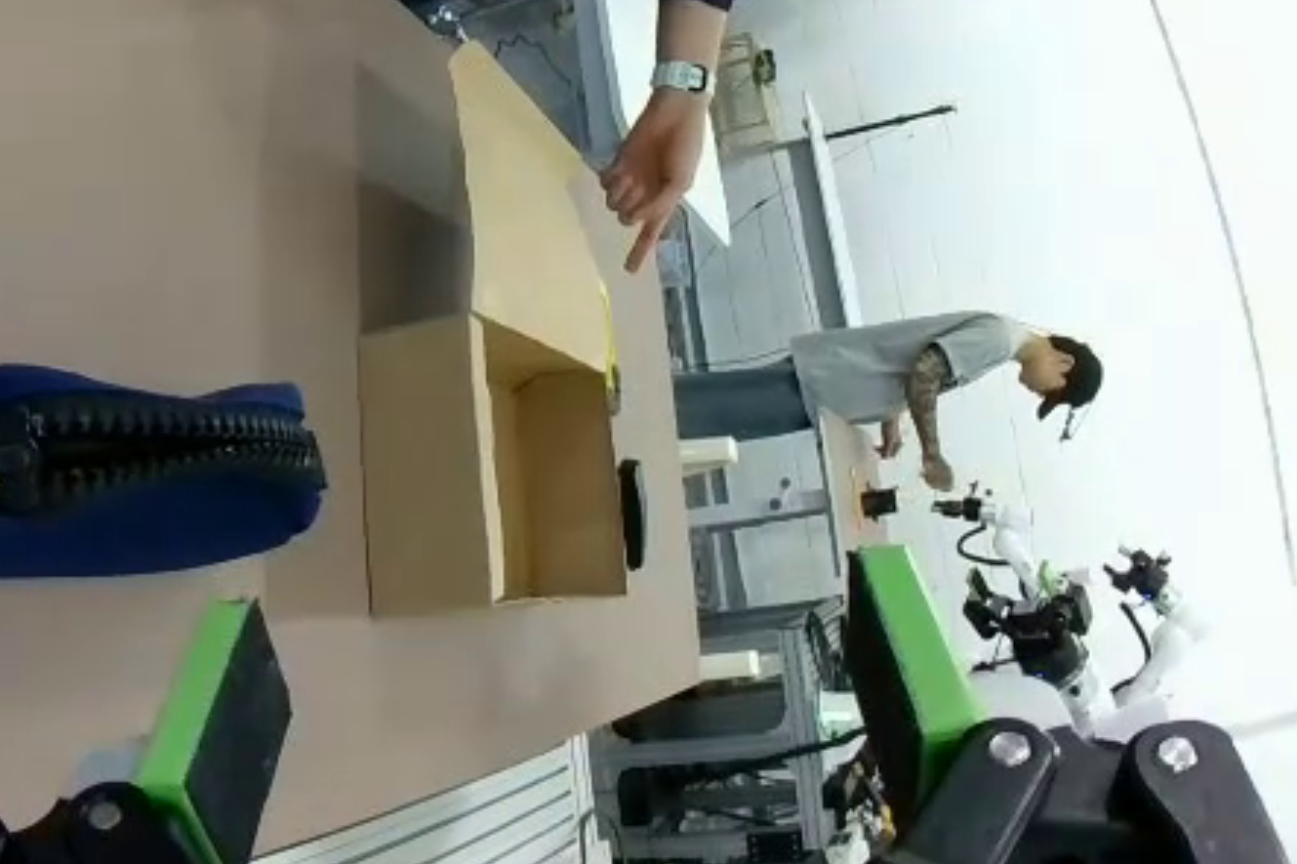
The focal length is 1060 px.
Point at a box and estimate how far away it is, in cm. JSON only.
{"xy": [466, 396], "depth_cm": 64.3}
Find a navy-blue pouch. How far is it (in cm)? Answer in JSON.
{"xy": [4, 470], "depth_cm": 31.9}
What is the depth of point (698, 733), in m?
2.65
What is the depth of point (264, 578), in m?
0.55
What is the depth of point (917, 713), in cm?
10.6
